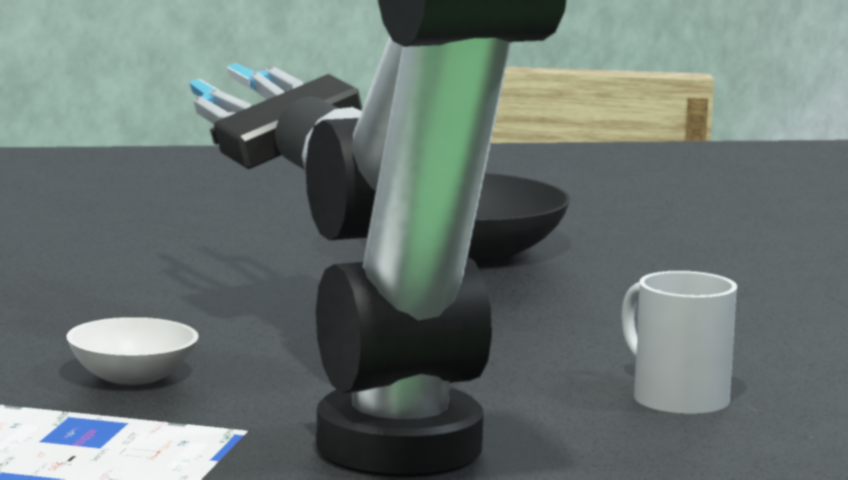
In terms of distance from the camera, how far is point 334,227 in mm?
1912

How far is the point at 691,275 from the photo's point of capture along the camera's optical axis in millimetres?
1983

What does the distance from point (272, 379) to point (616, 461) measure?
0.30 metres

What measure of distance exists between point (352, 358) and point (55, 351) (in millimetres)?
366

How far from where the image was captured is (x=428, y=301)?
1764 millimetres

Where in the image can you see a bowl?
(132,348)

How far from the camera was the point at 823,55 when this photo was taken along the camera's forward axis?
271.17 inches

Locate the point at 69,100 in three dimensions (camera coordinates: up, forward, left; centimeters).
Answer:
(28.1, 522.3, 71.4)

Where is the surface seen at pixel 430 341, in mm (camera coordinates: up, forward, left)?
(-69, 1774, -4)

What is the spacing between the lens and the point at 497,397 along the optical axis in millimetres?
1963

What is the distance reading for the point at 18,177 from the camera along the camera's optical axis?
2624 millimetres

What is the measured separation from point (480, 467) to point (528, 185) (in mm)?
673

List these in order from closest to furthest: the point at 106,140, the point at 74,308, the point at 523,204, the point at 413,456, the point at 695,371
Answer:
the point at 413,456, the point at 695,371, the point at 74,308, the point at 523,204, the point at 106,140

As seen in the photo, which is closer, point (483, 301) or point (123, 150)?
point (483, 301)

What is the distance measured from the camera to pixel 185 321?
7.013ft

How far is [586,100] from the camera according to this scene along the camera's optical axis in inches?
137.31

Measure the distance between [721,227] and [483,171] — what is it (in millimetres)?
809

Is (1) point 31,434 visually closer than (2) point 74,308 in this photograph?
Yes
